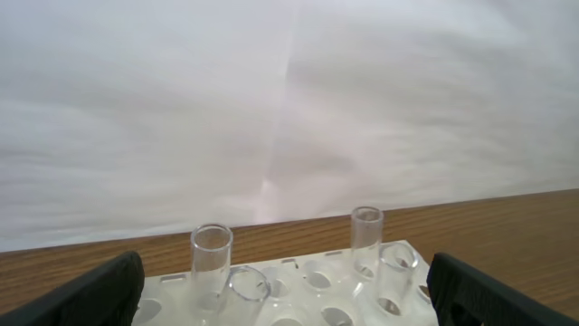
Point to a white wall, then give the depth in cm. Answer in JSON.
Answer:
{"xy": [289, 108], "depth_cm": 29.2}

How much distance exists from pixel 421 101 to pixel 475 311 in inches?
12.96

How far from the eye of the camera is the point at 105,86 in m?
0.224

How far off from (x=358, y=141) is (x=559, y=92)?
0.374 metres

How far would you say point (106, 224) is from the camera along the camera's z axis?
0.274 m

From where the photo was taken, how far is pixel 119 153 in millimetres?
252

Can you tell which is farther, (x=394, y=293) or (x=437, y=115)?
(x=437, y=115)

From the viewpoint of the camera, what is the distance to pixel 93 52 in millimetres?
212

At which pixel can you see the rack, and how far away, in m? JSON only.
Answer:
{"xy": [311, 281], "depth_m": 0.164}

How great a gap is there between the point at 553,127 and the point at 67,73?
68.4 centimetres

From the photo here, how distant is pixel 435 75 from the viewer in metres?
0.345

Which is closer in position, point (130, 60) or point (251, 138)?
point (130, 60)

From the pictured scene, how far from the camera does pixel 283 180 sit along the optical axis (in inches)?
13.01

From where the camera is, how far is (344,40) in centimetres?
28.1

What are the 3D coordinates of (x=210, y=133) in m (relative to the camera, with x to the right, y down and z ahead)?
(-0.068, -0.028, 0.274)

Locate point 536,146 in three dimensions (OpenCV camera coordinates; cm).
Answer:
(44.3, -3.1, 50.6)

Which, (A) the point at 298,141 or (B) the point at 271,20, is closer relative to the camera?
(B) the point at 271,20

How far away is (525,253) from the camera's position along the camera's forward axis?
38.3 centimetres

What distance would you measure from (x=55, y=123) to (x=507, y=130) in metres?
0.575
